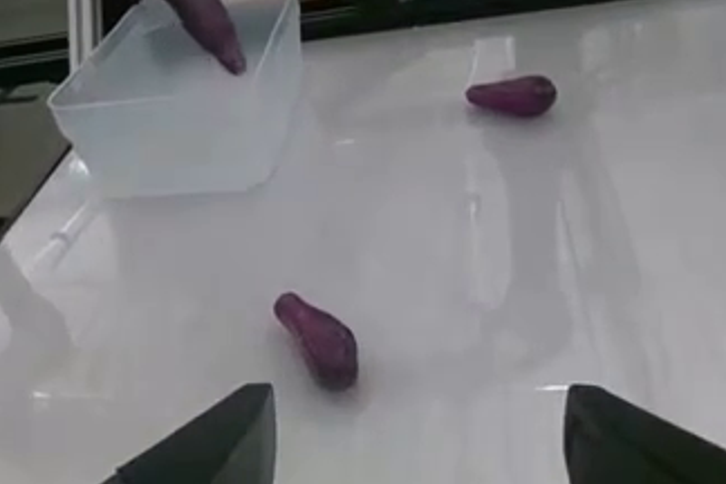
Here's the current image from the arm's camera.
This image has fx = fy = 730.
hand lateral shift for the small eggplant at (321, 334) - Left 1.0 in.
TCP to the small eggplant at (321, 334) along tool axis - 7.0 in.
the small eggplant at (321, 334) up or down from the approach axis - Down.
